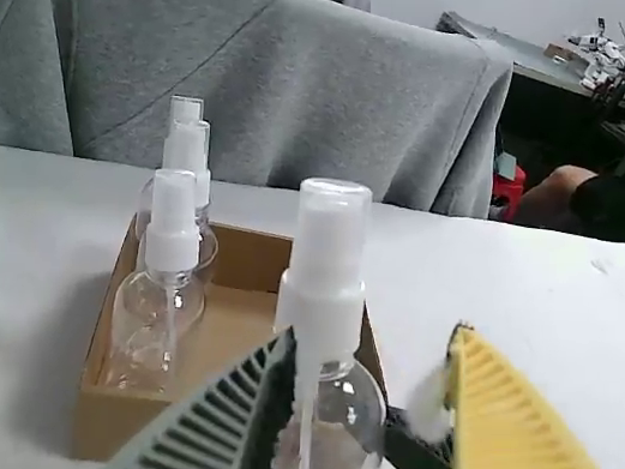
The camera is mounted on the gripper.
1. depth check: the spot at pixel (472, 307) beyond the spot at pixel (427, 114)?
No.
2. Which is closest to the camera between the spot at pixel (290, 181) and the spot at pixel (79, 187)? Reply in plain English.
The spot at pixel (79, 187) is nearer.
3. What is the depth value of the spot at pixel (0, 19) (inches)? Reply in plain English.
Around 17.8 inches.
4. please estimate depth for the spot at pixel (47, 127)
Give it in inches. Reply in plain English.
Its depth is about 20.1 inches.
5. What's the camera's distance to the spot at pixel (427, 136) (inches)? Reply in plain English.
Roughly 22.8 inches from the viewpoint.
6. What is the distance between the spot at pixel (0, 19) and the spot at pixel (472, 307), measured point to point (inches)? Reply in plain English.
Roughly 18.0 inches.
